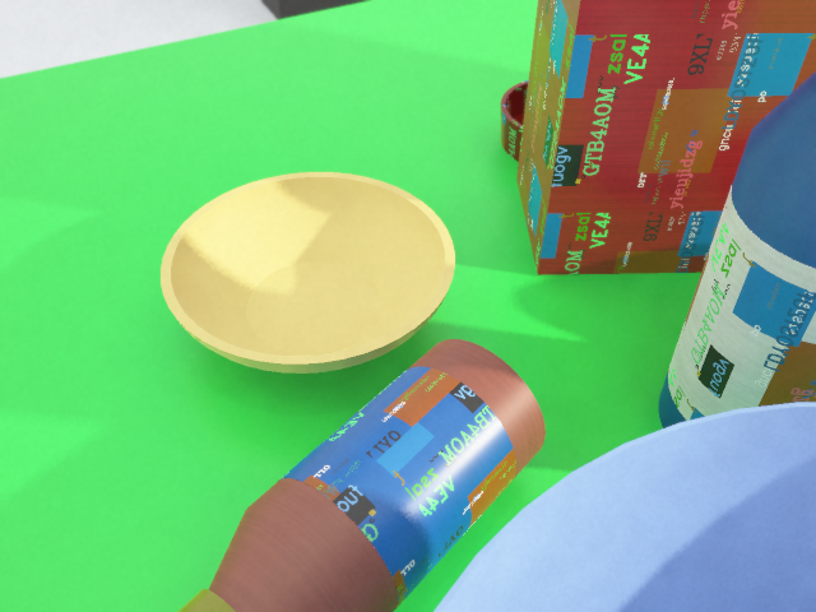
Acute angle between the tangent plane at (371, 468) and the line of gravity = 85 degrees
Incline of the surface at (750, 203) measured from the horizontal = 90 degrees
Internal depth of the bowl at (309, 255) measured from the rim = 2.5 cm
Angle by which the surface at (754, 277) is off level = 90 degrees
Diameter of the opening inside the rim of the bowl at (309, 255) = 9.8 cm
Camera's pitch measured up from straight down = 46 degrees
